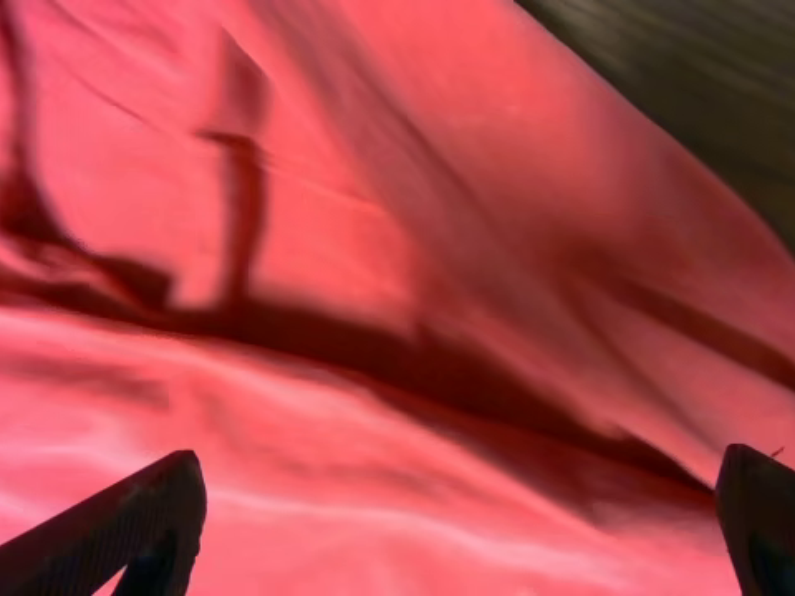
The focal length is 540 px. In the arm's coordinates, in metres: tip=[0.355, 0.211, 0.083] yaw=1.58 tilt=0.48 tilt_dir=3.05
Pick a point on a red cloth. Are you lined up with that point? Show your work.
Red cloth: at (337, 255)
Spot straight below the gripper: (443, 409)
Gap right in the image ≈ -0.037 m
Gap up in the image ≈ 0.053 m
Image right, in the arm's axes = (cos(yaw), sin(yaw)) = (cos(1.58), sin(1.58)) = (-0.009, 1.000)
Image up, in the arm's axes = (-sin(yaw), cos(yaw)) = (-1.000, -0.009)
Move = gap right × image right + gap up × image up = -0.037 × (-0.009, 1.000) + 0.053 × (-1.000, -0.009) = (-0.053, -0.037) m
Target = tip + move = (0.355, 0.211) + (-0.053, -0.037) = (0.302, 0.174) m
Length of the move = √((-0.053)² + (-0.037)²) = 0.065 m
Lined up (within 0.02 m)? 0.065 ≥ 0.02, so no
